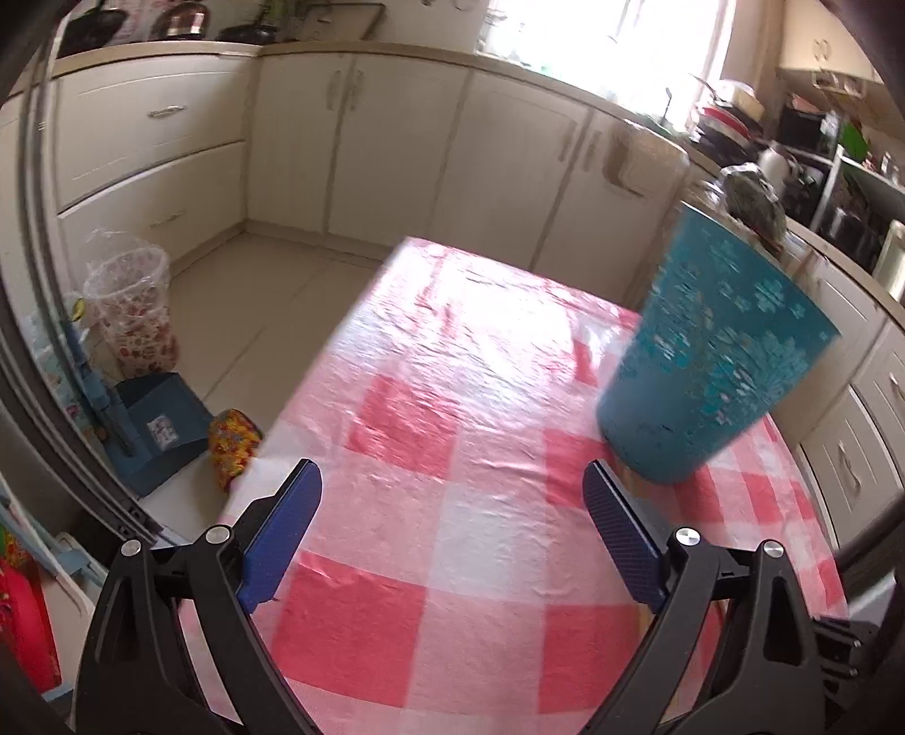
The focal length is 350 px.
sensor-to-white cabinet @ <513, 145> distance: 873 mm
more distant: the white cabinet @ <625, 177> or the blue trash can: The white cabinet
